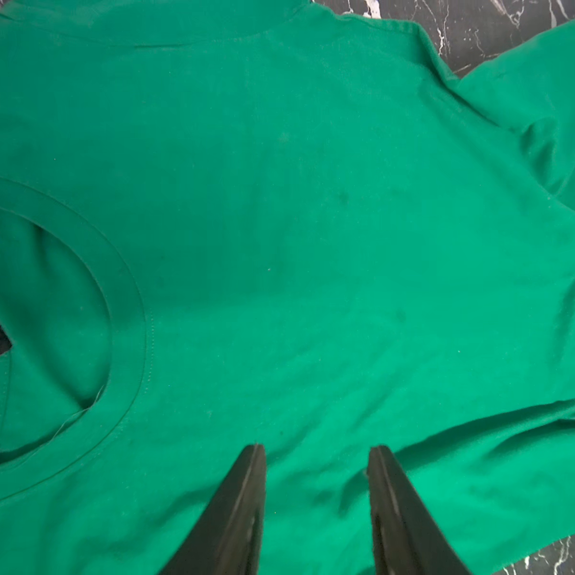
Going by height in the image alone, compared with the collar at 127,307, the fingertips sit lower.
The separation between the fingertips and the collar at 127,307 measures 16.5 cm.
